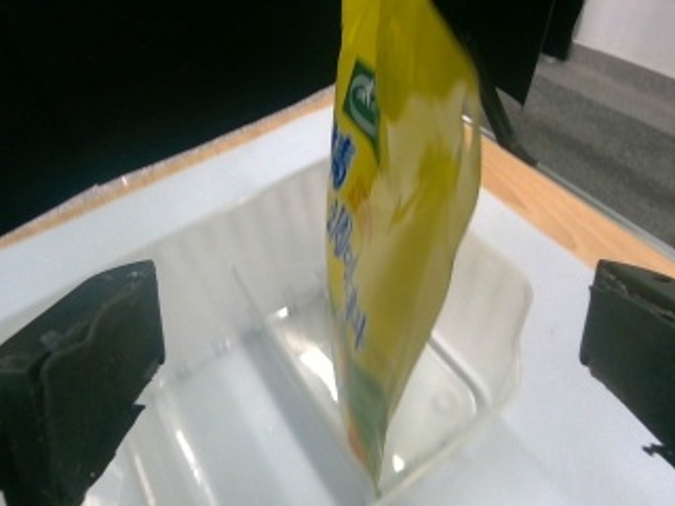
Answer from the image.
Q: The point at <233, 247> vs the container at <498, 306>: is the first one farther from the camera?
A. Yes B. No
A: A.
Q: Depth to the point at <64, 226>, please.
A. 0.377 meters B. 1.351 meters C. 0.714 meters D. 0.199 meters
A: A.
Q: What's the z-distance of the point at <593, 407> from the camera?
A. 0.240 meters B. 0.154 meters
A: A.
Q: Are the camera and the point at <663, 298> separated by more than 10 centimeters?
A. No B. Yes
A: A.
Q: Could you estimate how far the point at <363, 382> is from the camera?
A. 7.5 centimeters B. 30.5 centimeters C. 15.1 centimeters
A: C.
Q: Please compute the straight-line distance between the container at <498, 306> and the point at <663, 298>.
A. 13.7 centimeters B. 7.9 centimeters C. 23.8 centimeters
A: A.
